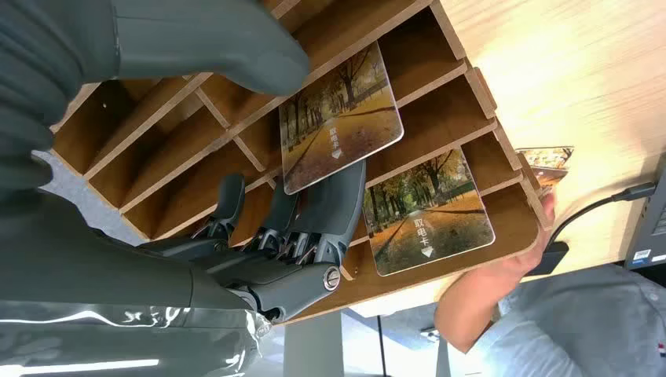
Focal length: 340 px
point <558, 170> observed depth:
28.6 centimeters
